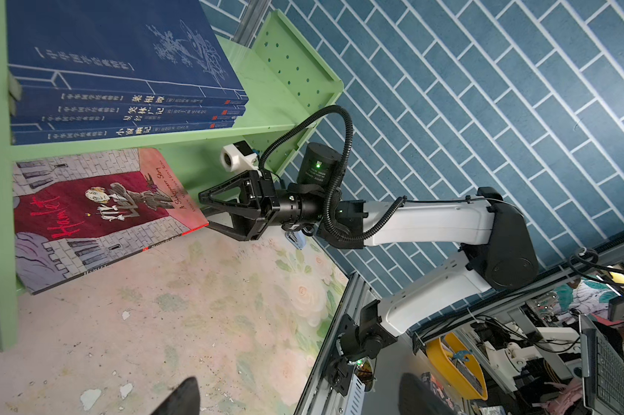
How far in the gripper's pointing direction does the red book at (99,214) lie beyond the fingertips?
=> 8.1 in
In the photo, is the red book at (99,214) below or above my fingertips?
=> Above
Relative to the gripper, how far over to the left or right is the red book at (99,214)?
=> Left: 8.7 in
